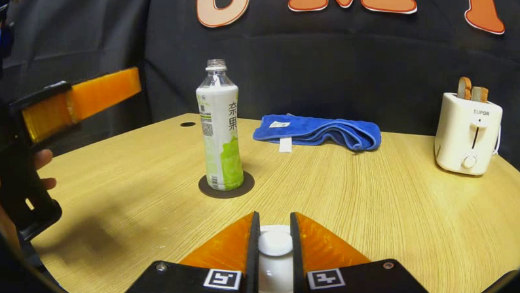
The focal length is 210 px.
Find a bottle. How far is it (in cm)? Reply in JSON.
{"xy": [216, 93], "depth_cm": 25.7}
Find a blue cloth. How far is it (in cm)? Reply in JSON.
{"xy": [356, 134], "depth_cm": 43.0}
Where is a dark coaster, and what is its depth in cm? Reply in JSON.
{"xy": [222, 195], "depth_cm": 29.0}
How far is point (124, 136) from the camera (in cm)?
58.6
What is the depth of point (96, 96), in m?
0.135
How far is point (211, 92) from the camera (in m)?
0.256
